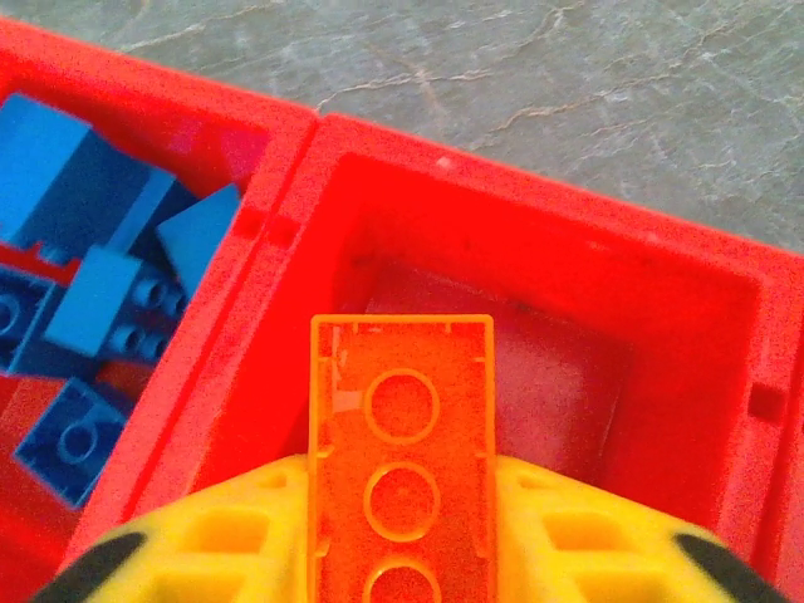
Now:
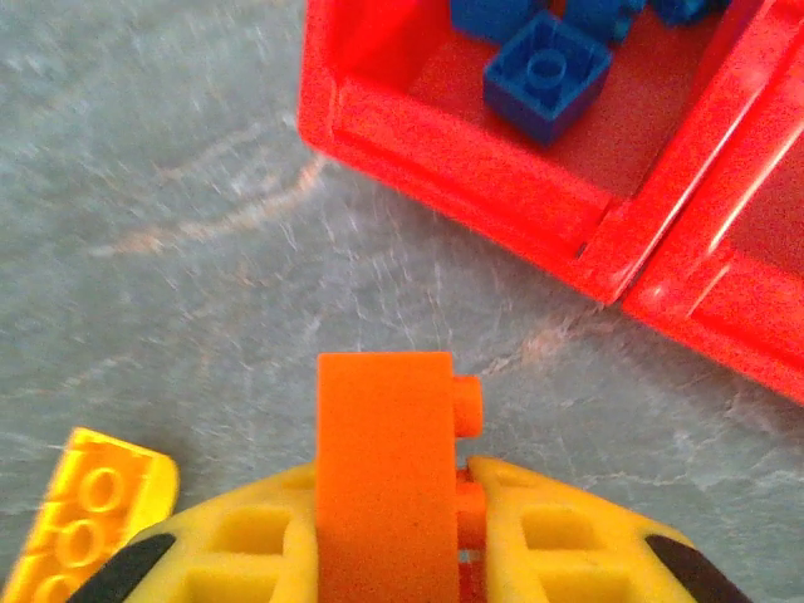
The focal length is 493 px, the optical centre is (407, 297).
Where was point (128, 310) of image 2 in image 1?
out of view
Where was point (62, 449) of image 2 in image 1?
out of view
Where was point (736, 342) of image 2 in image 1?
out of view
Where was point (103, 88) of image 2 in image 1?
out of view
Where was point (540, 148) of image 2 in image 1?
hidden
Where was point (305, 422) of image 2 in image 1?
out of view
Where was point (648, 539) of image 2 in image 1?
on the gripper
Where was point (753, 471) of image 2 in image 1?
out of view
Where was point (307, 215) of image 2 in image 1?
out of view
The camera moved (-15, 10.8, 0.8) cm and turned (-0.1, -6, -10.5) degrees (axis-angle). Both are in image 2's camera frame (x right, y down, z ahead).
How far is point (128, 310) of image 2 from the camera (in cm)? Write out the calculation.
In image 1: out of view, so can't triangulate
Depth by eye ≈ 19.5 cm
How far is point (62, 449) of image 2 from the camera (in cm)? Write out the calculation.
In image 1: out of view, so can't triangulate
Depth by eye ≈ 18.3 cm
